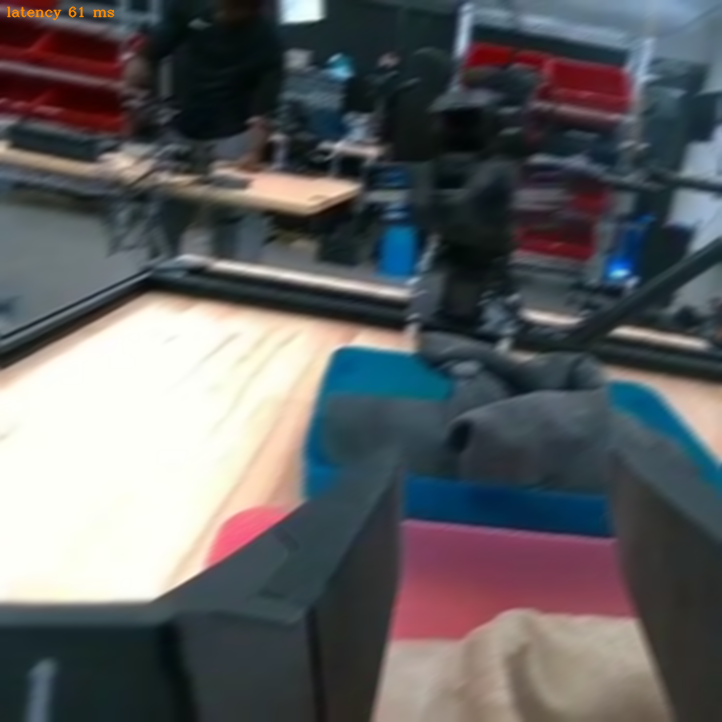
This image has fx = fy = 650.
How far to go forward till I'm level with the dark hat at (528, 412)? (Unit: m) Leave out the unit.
0.232
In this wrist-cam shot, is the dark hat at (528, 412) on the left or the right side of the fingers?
right
